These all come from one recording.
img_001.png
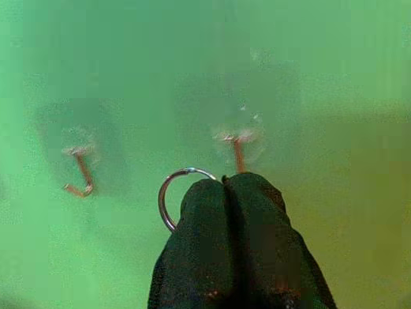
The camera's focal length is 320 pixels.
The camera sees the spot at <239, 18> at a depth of 10.6cm.
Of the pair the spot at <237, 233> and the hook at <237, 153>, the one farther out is the hook at <237, 153>.
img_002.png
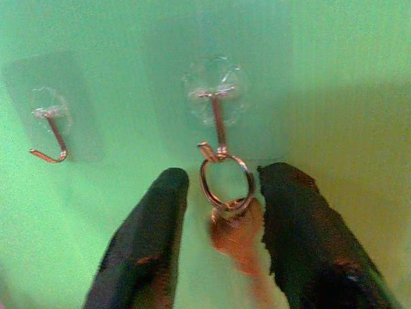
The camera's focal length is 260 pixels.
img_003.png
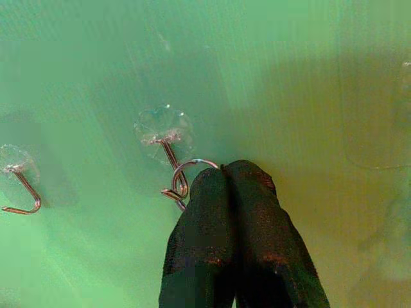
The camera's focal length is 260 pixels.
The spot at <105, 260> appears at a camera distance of 14.7cm.
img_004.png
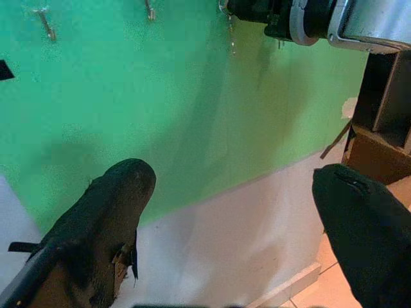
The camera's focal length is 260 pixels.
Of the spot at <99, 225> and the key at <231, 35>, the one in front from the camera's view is the spot at <99, 225>.
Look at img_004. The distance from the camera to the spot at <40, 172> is 29.7cm.
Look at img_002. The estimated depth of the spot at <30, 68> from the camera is 11.4cm.
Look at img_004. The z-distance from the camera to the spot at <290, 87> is 42.4cm.
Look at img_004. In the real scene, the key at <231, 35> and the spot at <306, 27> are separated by 11.7cm, point to point.
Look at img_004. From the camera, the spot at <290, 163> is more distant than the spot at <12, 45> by 28.8cm.
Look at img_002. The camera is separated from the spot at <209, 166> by 10.4cm.
